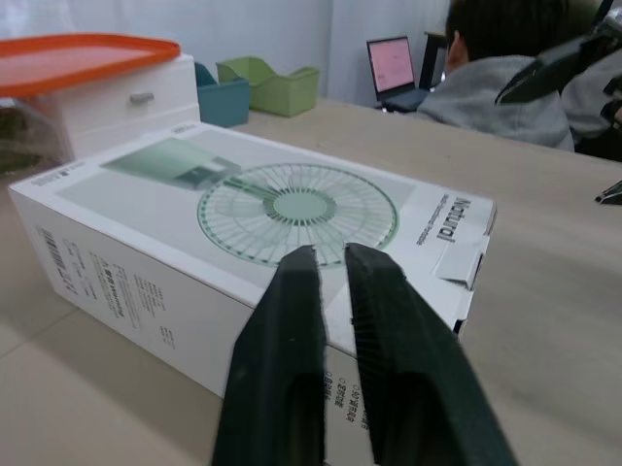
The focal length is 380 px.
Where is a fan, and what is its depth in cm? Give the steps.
Location: (266, 211)
Edges: (198, 215), (397, 215)
Apparent size = 397 − 198 = 199 px
Physical size ≈ 10.8 cm
Distance from the camera = focal length × physical size / apparent size = 380 × 10.8 / 199 = 20.6 cm
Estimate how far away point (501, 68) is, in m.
0.712
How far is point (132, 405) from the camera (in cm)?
19.6
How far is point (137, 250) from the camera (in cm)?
17.5
